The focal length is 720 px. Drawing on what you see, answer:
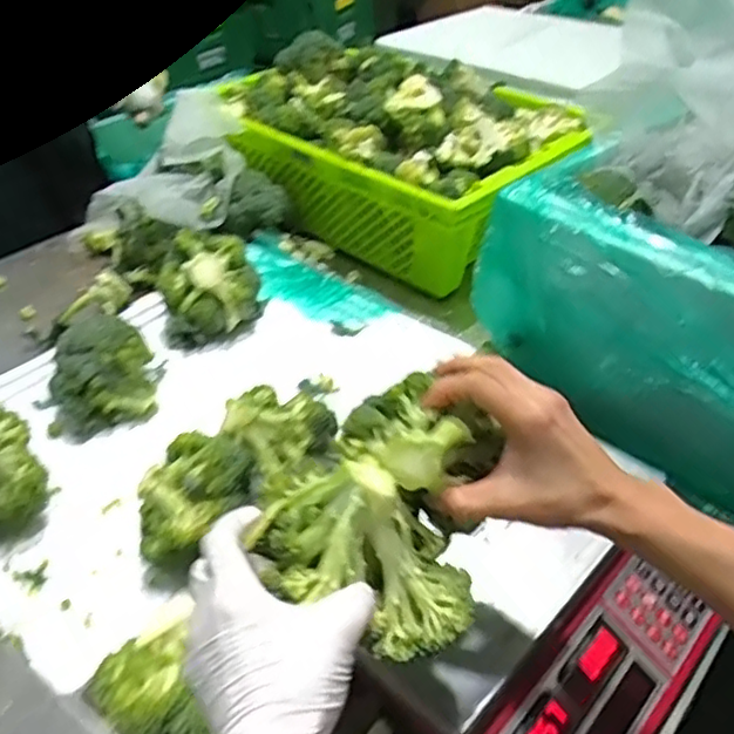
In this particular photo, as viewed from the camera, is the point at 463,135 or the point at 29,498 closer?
the point at 29,498

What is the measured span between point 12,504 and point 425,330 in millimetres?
465

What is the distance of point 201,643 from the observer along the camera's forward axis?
33.6 cm

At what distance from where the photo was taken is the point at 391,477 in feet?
1.33

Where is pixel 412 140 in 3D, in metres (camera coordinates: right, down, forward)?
(0.062, -0.313, 0.990)

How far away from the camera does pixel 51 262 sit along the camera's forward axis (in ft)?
3.61

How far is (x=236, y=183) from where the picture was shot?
1.03 m

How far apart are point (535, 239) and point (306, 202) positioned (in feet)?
1.51

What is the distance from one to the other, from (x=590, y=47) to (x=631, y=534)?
4.352ft

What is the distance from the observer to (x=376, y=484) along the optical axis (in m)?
0.39

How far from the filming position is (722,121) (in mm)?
748

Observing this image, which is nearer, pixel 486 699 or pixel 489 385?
pixel 489 385

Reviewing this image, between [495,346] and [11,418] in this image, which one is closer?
[11,418]

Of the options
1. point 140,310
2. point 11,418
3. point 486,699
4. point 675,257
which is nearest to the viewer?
point 486,699

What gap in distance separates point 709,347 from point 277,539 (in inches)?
17.08

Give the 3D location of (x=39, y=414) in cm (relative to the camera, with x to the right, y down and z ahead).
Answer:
(-36.6, 5.3, 80.0)

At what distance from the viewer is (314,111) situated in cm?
104.7

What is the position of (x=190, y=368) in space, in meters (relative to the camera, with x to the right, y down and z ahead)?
(-0.213, 0.002, 0.866)

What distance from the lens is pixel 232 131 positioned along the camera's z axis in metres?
1.12

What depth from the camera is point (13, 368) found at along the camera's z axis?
883 mm

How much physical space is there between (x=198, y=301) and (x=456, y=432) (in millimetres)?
534

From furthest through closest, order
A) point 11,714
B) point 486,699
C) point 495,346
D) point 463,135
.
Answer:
point 463,135 > point 495,346 > point 486,699 > point 11,714

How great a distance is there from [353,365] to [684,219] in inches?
15.34
